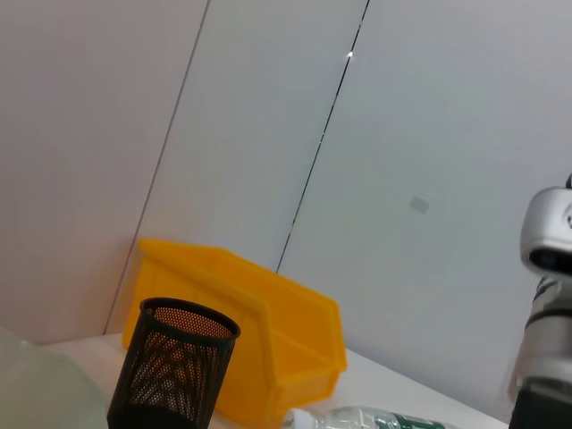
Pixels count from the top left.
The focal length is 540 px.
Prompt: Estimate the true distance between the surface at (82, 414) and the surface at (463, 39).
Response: My estimate is 79.0 cm.

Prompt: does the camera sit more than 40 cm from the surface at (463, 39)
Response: yes

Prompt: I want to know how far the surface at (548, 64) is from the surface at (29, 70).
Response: I get 73.5 cm.

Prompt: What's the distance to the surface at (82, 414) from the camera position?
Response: Roughly 37.7 cm.

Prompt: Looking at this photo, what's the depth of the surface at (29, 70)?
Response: 44.2 cm or so.

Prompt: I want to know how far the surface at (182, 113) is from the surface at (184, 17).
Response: They're about 10.4 cm apart.

